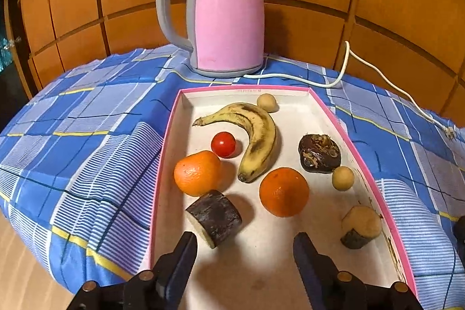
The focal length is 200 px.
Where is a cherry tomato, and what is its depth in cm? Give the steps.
Pixel: (222, 144)
Edges: (212, 138), (234, 150)
Apparent size = sqrt((234 - 212)^2 + (150 - 138)^2) = 25 px
Physical size: about 2.4 cm
Depth = focal length * physical size / apparent size = 200 * 2.4 / 25 = 19.2 cm
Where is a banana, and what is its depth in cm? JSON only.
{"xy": [259, 126], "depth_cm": 20.3}
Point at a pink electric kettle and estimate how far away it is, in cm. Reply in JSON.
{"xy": [224, 44], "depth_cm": 28.4}
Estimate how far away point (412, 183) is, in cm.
21.5
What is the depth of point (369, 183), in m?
0.168
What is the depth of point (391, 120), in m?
0.311
